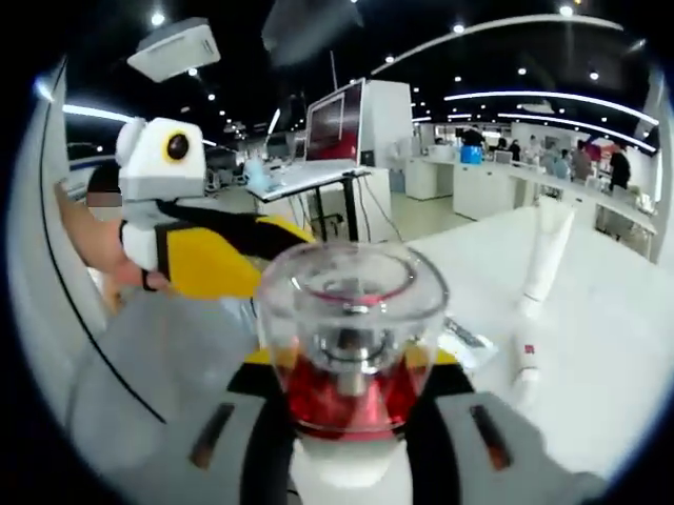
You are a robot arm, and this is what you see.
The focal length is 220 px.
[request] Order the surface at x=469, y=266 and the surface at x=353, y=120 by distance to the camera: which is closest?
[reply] the surface at x=469, y=266
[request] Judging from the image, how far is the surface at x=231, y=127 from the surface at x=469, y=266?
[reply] 6.17 meters
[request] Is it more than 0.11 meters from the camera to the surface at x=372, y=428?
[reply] no
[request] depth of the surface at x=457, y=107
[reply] 4.65 meters
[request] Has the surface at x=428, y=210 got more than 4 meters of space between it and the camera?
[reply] no
